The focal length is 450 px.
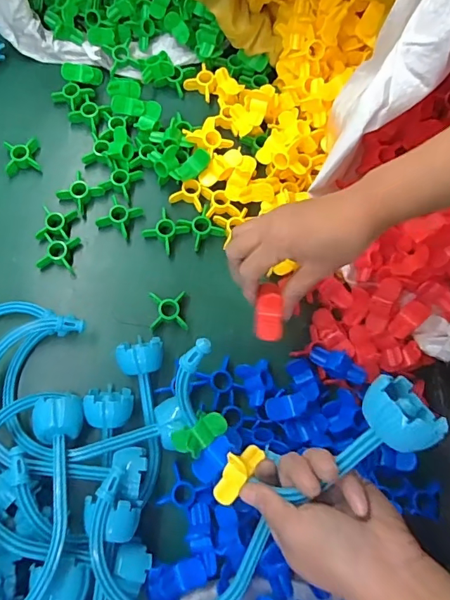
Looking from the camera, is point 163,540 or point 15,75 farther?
point 15,75

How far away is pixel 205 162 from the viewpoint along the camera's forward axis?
507 mm

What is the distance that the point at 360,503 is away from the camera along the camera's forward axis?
0.34 metres

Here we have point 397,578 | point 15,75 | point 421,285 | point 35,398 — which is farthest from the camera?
point 15,75

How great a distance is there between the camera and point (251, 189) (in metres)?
0.52

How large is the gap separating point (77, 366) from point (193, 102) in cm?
35.7

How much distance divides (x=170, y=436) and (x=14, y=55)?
19.72 inches

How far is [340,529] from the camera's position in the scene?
33.1cm

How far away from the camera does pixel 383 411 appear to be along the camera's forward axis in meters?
0.32

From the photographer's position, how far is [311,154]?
530 millimetres

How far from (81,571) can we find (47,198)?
376mm

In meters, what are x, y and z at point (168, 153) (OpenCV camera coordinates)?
(-0.066, -0.170, 0.501)

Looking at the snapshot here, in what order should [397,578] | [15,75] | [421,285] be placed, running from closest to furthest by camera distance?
[397,578], [421,285], [15,75]

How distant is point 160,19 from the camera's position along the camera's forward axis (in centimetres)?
53.4

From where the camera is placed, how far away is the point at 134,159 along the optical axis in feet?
1.71

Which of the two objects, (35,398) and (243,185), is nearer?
(35,398)

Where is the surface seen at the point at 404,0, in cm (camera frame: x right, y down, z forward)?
(16.3, -27.5, 40.2)

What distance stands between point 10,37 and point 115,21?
13.6cm

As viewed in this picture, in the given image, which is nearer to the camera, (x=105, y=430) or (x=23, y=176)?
(x=105, y=430)

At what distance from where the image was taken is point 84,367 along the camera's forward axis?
0.49 meters

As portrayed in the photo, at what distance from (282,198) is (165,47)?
0.27 m

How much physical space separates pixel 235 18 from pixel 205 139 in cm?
15.2

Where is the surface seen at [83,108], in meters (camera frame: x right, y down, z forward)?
(-0.175, -0.238, 0.520)
